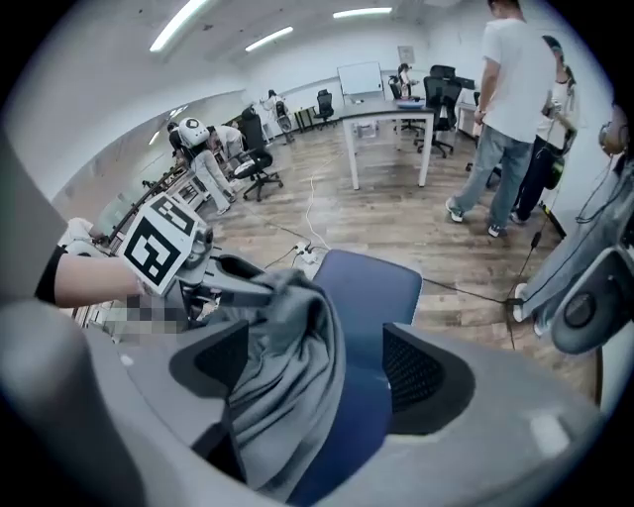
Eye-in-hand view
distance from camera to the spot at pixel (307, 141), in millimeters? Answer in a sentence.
In camera coordinates, the spot at pixel (307, 141) has a depth of 3204 millimeters.
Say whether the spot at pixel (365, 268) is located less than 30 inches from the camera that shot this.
yes
